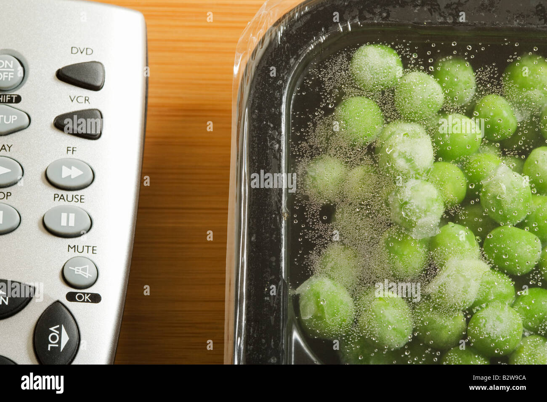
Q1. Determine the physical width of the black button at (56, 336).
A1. Maybe 0.008 metres.

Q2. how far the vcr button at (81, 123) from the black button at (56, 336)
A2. They're about 0.040 metres apart.

